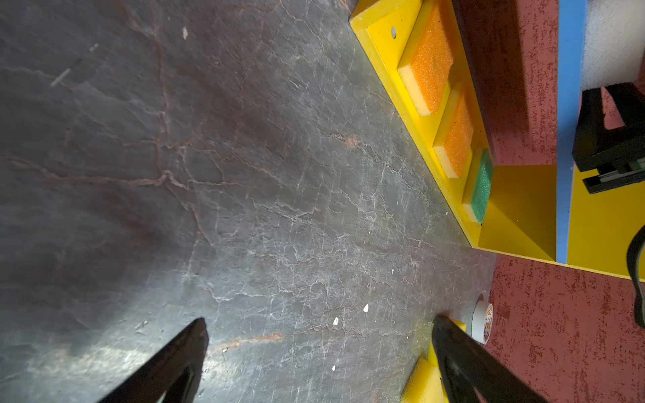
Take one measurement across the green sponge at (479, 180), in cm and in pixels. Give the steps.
Real size ≈ 12.7 cm
Endpoints: (470, 219), (487, 149)
Size in pixels = √((487 − 470)² + (219 − 149)²) = 72 px
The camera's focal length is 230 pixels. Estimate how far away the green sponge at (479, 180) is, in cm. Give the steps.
Depth = focal length × real size / size in pixels = 230 × 12.7 / 72 = 40.6 cm
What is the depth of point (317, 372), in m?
0.21
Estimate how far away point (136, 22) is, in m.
0.11
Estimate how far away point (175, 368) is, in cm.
7.4
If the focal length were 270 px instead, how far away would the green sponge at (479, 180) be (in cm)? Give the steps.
Depth = focal length × real size / size in pixels = 270 × 12.7 / 72 = 47.6 cm
